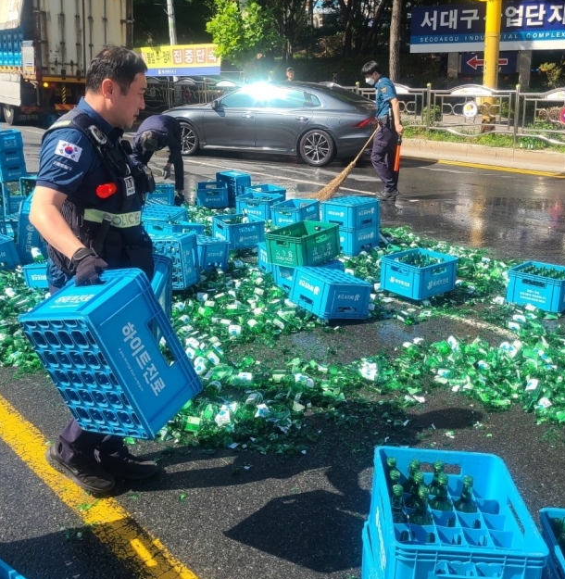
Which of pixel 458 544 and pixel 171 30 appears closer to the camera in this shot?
pixel 458 544

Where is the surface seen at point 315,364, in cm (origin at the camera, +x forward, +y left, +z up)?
(524, -23, -53)

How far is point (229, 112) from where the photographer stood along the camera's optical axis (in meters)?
15.3

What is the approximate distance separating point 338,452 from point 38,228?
205cm

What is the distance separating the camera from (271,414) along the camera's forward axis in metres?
4.50

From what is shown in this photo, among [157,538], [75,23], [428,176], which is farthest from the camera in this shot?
[75,23]

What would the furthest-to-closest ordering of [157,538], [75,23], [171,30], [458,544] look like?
[171,30] > [75,23] > [157,538] > [458,544]

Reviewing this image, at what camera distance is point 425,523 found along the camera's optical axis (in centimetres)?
278

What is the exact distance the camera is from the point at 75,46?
65.4ft

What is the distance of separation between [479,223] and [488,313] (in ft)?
12.5

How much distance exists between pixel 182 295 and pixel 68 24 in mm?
15698

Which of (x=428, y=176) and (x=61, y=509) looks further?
(x=428, y=176)

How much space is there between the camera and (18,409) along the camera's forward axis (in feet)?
15.2

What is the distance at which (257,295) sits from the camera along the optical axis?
6612 mm

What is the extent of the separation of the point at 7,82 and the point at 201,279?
1579cm

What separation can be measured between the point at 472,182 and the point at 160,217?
7.59 meters

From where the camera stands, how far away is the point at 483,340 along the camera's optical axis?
576cm

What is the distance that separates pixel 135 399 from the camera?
2944 millimetres

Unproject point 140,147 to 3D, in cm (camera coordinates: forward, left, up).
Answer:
(745, 145, 145)

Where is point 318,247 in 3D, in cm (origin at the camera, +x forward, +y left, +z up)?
(669, -32, 38)

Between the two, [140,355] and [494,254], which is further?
[494,254]

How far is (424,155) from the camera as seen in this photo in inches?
678

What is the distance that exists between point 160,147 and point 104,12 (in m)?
14.0
